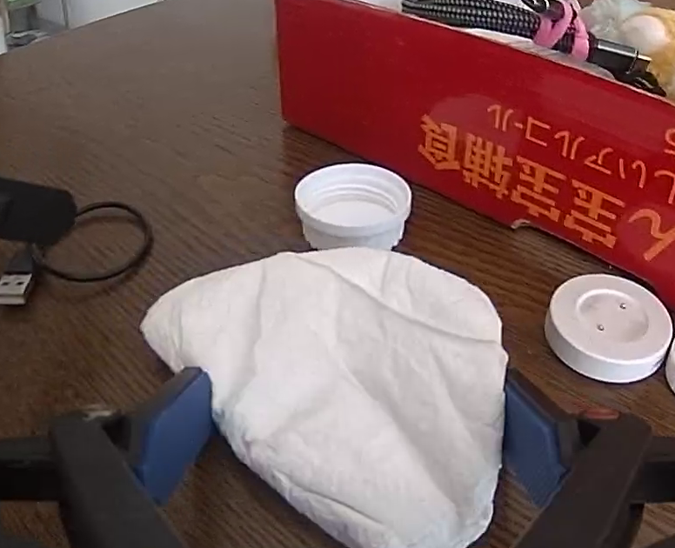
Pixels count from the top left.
### What's the z-distance of point (236,481) from the camera? In cm, please.
14.4 centimetres

### From the camera's point of view, which is nearer: point (470,317) or point (570,503)?
point (570,503)

### Which one is closer up, point (340,201) or point (587,190)?
point (587,190)

### Point (259,192) vs point (38,328): is the first one farther from the camera? Answer yes or no.
yes

### From point (570,503), how far is point (470,317)? In cm, please.
8.3 centimetres

### How far from point (38,328) is point (259,192)? In cm, please.
10.5 centimetres

### What's the 3D distance point (340,201) to point (587,190)? In cm, please.
8.9 centimetres

